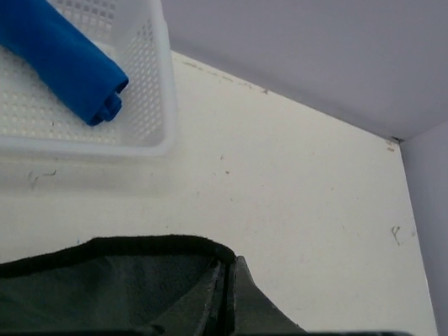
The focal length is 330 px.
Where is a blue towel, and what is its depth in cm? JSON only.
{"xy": [85, 79], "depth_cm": 38.3}
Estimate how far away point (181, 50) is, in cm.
56.5
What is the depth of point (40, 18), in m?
0.37
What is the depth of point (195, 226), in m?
0.48
